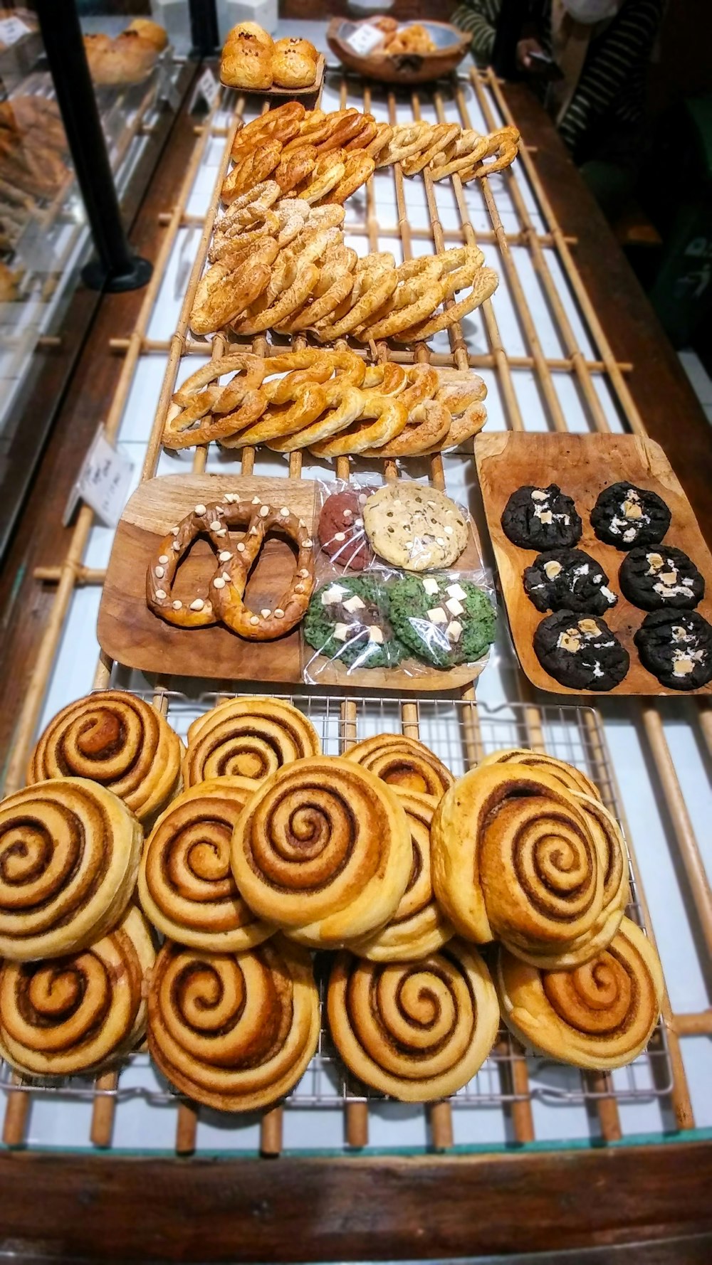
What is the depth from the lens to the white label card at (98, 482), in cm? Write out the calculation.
Opposite edges: (103, 427), (64, 525)
Physical size across the line of sight: about 11.2 cm
Size in pixels = sqrt((103 - 64)^2 + (525 - 427)^2) = 105 px
Focal length: about 730 px
Distance from the camera = focal length * physical size / size in pixels = 730 * 11.2 / 105 = 77.9 cm
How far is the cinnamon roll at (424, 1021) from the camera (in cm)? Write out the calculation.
Opposite edges: (327, 1021), (499, 1021)
Physical size across the line of sight: about 10.8 cm
Size in pixels = 499 - 327 = 172 px
Distance from the camera = focal length * physical size / size in pixels = 730 * 10.8 / 172 = 45.8 cm
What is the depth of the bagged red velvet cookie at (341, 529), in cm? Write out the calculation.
Opposite edges: (350, 488), (355, 571)
Physical size across the line of sight: about 7.9 cm
Size in pixels = sqrt((355 - 350)^2 + (571 - 488)^2) = 83 px
Distance from the camera = focal length * physical size / size in pixels = 730 * 7.9 / 83 = 69.5 cm
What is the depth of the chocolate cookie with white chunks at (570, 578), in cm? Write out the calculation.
Opposite edges: (522, 582), (608, 582)
Physical size across the line of sight: about 8.0 cm
Size in pixels = 608 - 522 = 86 px
Distance from the camera = focal length * physical size / size in pixels = 730 * 8.0 / 86 = 67.9 cm
